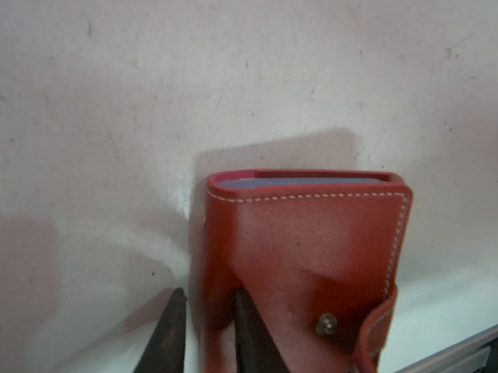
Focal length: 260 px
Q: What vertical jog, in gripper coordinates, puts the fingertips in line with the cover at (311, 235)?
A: up 1.0 inches
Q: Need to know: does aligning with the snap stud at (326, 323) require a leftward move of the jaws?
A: no
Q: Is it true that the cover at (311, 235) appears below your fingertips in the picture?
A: no
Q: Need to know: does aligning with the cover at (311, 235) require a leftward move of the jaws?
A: no
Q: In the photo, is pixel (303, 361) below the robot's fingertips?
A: yes
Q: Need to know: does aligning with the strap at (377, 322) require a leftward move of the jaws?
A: no
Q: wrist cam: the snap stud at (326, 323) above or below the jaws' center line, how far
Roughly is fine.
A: down 1 centimeter
